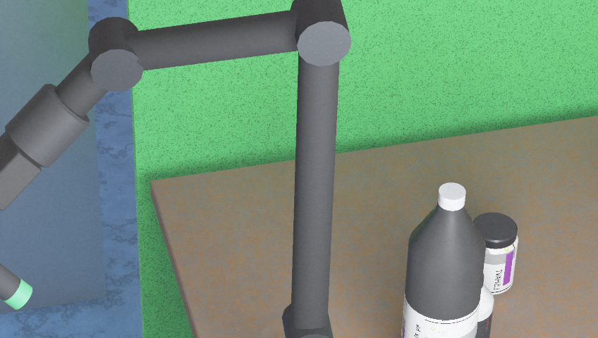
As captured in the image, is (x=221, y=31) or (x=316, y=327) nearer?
(x=221, y=31)

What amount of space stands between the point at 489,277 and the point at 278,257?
11.08 inches

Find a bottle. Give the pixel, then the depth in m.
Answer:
[444, 271], 2.027 m

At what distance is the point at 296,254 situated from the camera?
1.960m

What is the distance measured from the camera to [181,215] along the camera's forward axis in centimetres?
244.6

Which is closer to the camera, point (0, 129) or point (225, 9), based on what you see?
point (225, 9)

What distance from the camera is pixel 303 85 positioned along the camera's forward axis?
1814mm

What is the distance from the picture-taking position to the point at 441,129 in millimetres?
2651

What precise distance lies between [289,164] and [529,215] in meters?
0.342

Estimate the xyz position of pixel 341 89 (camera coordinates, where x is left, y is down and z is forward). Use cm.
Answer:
(-6.0, -11.2, 255.7)

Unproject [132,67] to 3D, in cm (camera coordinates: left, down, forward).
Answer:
(16.9, -10.3, 183.7)

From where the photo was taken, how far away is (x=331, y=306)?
231.3 cm

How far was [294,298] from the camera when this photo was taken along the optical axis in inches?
78.83

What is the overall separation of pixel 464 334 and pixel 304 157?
1.179 ft

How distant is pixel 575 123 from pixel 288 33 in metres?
0.943

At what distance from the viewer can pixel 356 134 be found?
8.580 feet

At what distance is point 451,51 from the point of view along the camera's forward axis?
100.97 inches

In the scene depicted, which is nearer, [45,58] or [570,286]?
[570,286]
